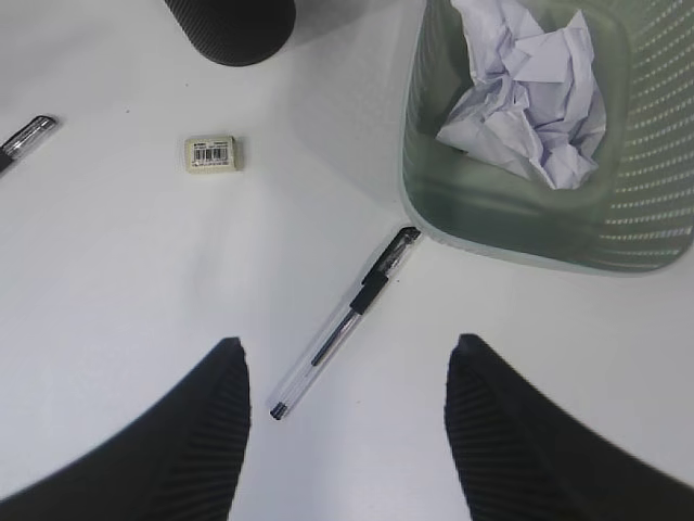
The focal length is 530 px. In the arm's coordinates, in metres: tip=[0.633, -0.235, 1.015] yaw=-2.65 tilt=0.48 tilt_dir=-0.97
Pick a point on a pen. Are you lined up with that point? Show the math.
Pen: pixel (347, 320)
Where the gripper would land: (357, 294)
Error right in the picture: about -0.007 m
Error up in the picture: about -0.017 m
Picture right, in the arm's axes = (cos(yaw), sin(yaw)) = (cos(-2.65), sin(-2.65)) = (-0.882, -0.472)
Picture up, in the arm's axes = (-sin(yaw), cos(yaw)) = (0.472, -0.882)
Move = error right * picture right + error up * picture up = -0.007 * (-0.882, -0.472) + (-0.017) * (0.472, -0.882) = (-0.002, 0.018) m
Target = tip + move = (0.633, -0.235) + (-0.002, 0.018) = (0.631, -0.217) m
Length of the move = sqrt((-0.002)^2 + 0.018^2) = 0.018 m
Lined up (within 0.02 m)? 0.018 < 0.02, so yes
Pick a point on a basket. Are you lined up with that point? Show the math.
Basket: pixel (510, 223)
Where the gripper would land: (357, 294)
Error right in the picture: about 0.100 m
Error up in the picture: about 0.046 m
Picture right, in the arm's axes = (cos(yaw), sin(yaw)) = (cos(-2.65), sin(-2.65)) = (-0.882, -0.472)
Picture up, in the arm's axes = (-sin(yaw), cos(yaw)) = (0.472, -0.882)
Move = error right * picture right + error up * picture up = 0.100 * (-0.882, -0.472) + 0.046 * (0.472, -0.882) = (-0.066, -0.088) m
Target = tip + move = (0.633, -0.235) + (-0.066, -0.088) = (0.567, -0.323) m
Length of the move = sqrt((-0.066)^2 + (-0.088)^2) = 0.110 m
Lined up (within 0.02 m)? 0.110 >= 0.02, so no
